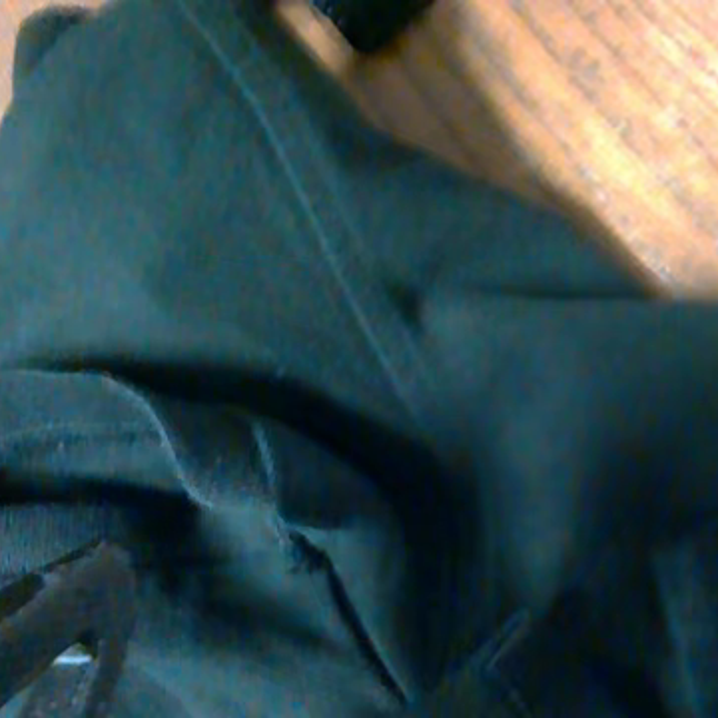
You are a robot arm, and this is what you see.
Question: Could you work out how far sideways the hand has to go to line up with the shirt at <395, 379>, in centimeters? Digits only. Positive means right.
Answer: -0.7

Question: Suppose you drive the end effector forward by 7 cm. Would you still come up short of the shirt at <395, 379>? Write 1 for yes and 0 for no.
Answer: 0

Question: Which vertical way does the arm shift, in its camera's picture, to aim straight at the shirt at <395, 379>?
Answer: up

